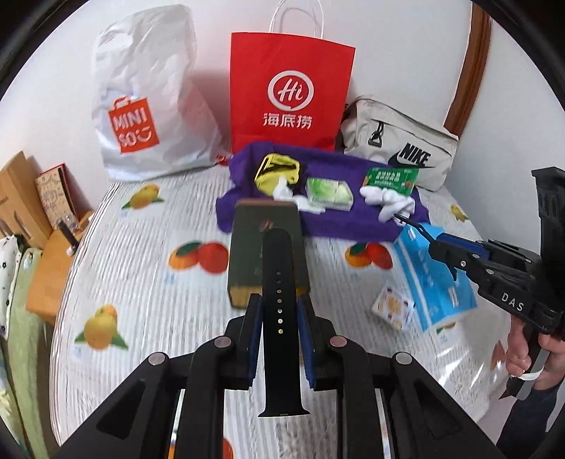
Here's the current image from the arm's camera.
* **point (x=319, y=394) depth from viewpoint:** 0.186 m.
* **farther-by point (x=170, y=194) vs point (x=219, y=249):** 0.054 m.
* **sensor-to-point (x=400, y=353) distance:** 0.066 m.
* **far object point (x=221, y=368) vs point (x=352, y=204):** Point (x=352, y=204).
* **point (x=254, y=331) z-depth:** 0.087 m.
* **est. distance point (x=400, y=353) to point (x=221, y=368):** 0.067 m.
